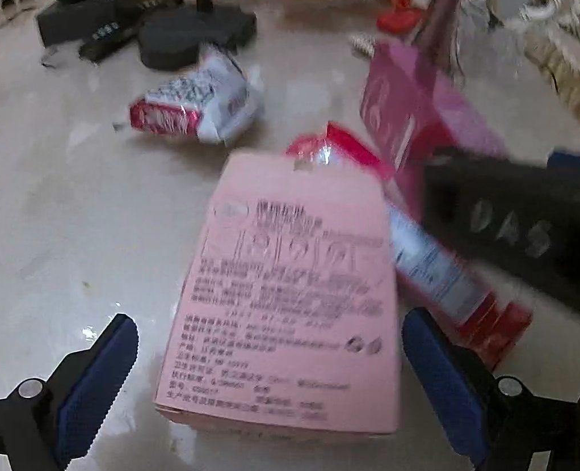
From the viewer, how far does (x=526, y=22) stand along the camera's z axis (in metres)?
0.797

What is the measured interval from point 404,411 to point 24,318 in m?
0.170

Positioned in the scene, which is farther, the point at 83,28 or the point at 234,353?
the point at 83,28

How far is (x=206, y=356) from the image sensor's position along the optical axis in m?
0.084

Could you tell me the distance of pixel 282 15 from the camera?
32.4cm

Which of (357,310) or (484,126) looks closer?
(357,310)

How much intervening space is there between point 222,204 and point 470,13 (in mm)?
383

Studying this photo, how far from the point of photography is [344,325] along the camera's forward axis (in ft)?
0.301

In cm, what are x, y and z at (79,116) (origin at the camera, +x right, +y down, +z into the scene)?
(-14.8, -8.4, 20.4)

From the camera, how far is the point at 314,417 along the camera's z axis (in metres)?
0.077

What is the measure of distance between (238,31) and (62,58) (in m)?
0.180

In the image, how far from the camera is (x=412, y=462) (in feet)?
0.356

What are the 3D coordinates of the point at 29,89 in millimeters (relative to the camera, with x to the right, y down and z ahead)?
(-230, -129, 226)

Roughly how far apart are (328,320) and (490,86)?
321 millimetres

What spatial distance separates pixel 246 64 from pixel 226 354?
238mm

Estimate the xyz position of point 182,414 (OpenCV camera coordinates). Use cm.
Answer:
(-2.7, 4.6, 7.7)

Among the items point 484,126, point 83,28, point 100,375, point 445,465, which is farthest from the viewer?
point 83,28

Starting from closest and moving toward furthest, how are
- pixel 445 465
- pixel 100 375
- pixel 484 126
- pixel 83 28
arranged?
pixel 100 375
pixel 445 465
pixel 484 126
pixel 83 28

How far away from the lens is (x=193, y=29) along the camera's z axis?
0.811ft

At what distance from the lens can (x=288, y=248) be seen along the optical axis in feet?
0.347

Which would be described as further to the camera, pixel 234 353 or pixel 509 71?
pixel 509 71

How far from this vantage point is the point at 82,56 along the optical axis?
0.817 feet

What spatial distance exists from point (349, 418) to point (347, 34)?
34.5cm
